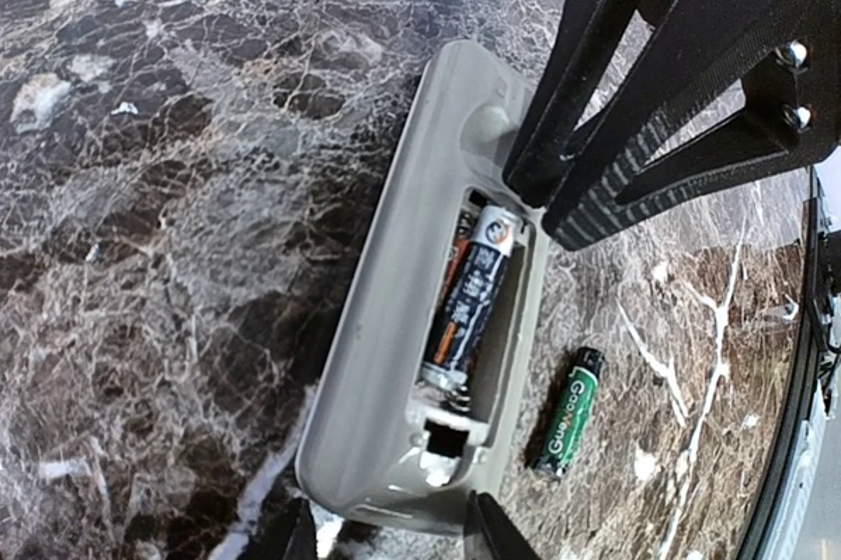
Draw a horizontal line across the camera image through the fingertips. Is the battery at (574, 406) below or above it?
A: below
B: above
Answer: B
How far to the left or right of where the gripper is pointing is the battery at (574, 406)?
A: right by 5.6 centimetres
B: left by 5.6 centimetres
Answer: A
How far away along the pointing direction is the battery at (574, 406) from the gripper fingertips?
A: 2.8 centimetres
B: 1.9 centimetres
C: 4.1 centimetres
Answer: C
